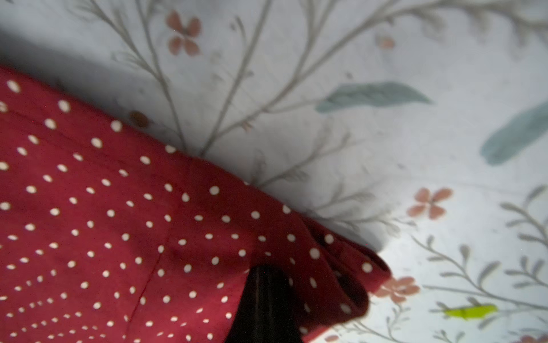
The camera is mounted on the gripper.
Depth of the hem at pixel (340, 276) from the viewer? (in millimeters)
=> 85 mm
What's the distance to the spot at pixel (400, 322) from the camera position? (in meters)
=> 0.104 m
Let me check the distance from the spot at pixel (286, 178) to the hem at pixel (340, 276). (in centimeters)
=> 4.9 cm
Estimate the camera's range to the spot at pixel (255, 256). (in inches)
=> 3.5 in
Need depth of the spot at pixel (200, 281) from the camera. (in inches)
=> 3.9 in
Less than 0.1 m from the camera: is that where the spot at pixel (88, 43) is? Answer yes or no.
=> yes
